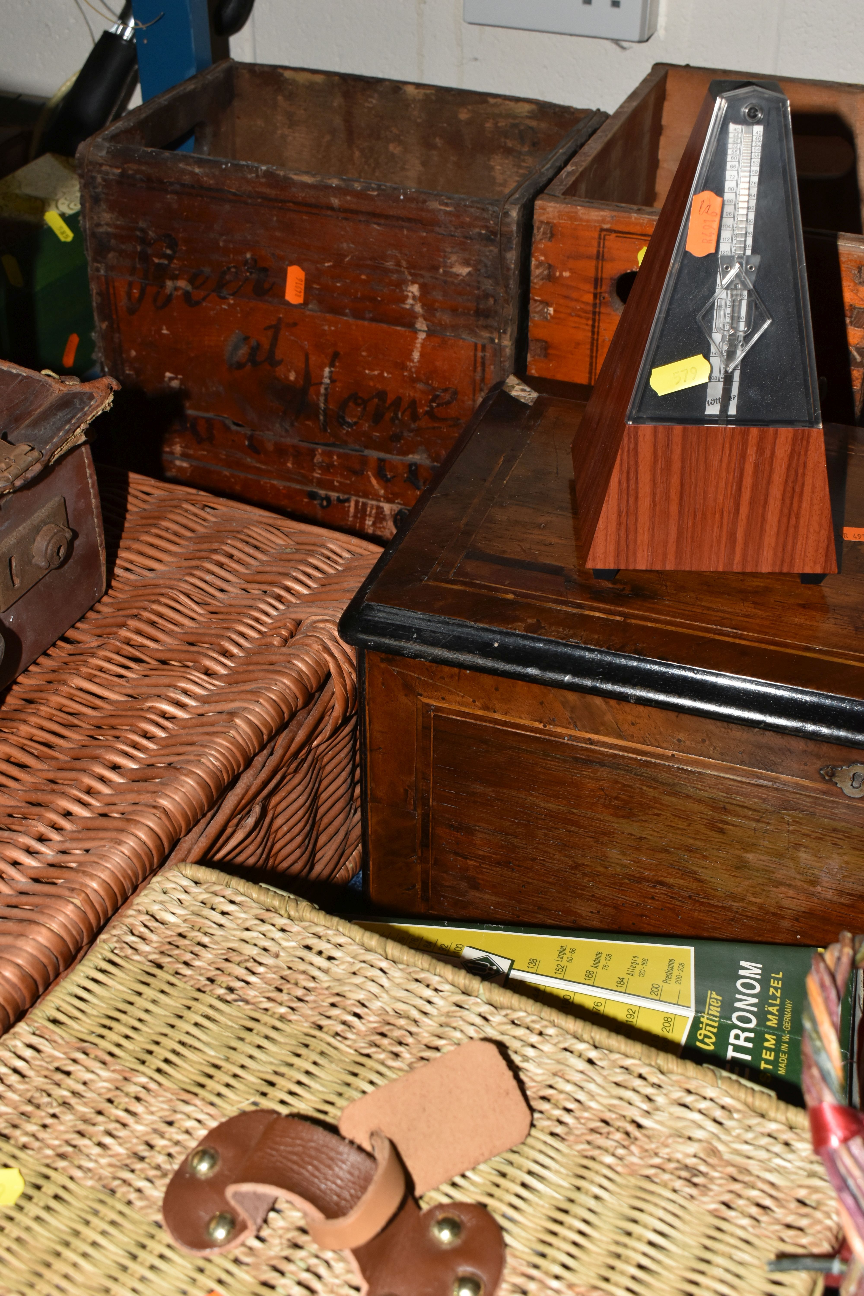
Question: Along the viewing direction, how far away is the wooden beer crate side panel seen at x=308, y=235?
1) 1.3 meters
2) 2.2 meters
Answer: 1

Question: Could you work out the distance between the wooden beer crate side panel seen at x=308, y=235 and the spot at pixel x=129, y=976?
1) 1.0 meters
2) 0.4 meters
3) 0.6 meters
Answer: 3

Question: Which object has the greater depth, the spot at pixel x=129, y=976 or the spot at pixel x=251, y=132?
1) the spot at pixel x=129, y=976
2) the spot at pixel x=251, y=132
Answer: 2

Question: Which one is farther, camera-wise: the spot at pixel x=680, y=1018 or the spot at pixel x=798, y=0?
1) the spot at pixel x=798, y=0
2) the spot at pixel x=680, y=1018
Answer: 1

